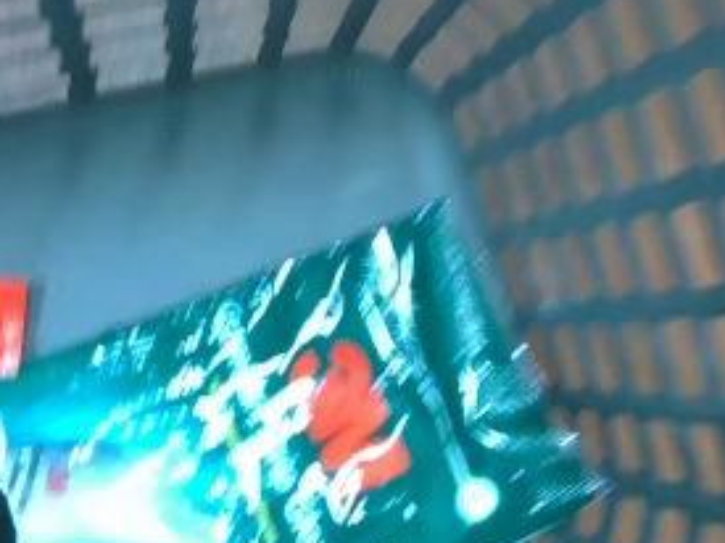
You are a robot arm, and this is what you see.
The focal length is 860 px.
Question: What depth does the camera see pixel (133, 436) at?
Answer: 329 mm or so.

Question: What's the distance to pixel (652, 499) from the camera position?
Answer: I'd say 301 mm.

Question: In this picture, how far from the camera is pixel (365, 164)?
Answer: It's 366 mm away.

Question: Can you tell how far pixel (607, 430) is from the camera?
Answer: Approximately 321 mm.

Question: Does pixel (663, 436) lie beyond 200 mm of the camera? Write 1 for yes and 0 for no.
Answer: 1

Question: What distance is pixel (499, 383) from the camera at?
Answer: That's 356 mm.

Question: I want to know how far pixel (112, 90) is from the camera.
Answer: It's about 333 mm away.

